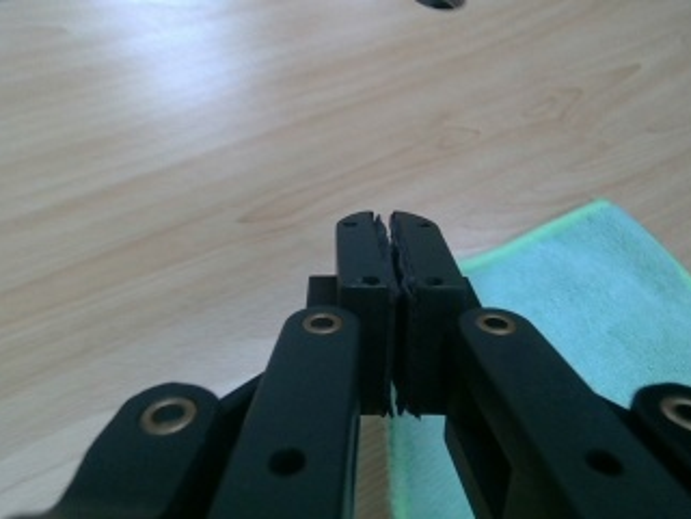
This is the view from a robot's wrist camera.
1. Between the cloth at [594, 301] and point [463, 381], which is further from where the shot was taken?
the cloth at [594, 301]
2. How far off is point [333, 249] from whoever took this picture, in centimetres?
approx. 22.8 centimetres
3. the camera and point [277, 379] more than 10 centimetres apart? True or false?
false
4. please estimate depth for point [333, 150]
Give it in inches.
approx. 10.2 inches
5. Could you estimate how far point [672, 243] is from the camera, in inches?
approx. 10.3 inches
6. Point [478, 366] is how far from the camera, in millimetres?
approx. 70 millimetres
